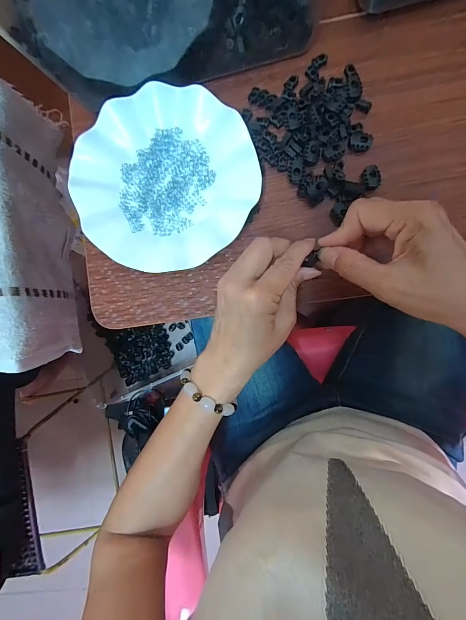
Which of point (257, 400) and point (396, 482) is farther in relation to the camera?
point (257, 400)

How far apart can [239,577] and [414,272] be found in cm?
23.7

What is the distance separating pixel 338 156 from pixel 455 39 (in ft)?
0.538

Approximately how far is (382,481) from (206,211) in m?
0.291

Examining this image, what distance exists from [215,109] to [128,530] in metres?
0.417

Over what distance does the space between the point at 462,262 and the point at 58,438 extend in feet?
3.050

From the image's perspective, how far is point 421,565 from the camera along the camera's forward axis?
0.186 meters

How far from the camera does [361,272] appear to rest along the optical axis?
217 millimetres

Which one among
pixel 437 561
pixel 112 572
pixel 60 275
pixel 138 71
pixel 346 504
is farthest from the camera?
pixel 60 275

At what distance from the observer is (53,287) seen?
43.6 centimetres

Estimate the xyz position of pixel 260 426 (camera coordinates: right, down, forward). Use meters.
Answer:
(0.038, 0.160, 0.407)

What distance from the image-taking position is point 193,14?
0.268 meters

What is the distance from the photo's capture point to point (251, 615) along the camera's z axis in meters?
0.180

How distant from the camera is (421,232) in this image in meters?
0.195

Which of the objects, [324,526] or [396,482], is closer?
[324,526]

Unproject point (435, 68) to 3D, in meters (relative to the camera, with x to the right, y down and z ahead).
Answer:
(0.206, -0.245, 0.301)

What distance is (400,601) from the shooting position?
0.558ft

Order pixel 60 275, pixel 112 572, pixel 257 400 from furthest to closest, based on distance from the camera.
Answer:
pixel 60 275
pixel 257 400
pixel 112 572

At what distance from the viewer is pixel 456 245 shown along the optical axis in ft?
0.648

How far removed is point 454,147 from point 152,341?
2.400ft

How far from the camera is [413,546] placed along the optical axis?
0.195 m

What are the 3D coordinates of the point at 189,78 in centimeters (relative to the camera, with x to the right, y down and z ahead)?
(-4.5, -23.8, 30.5)
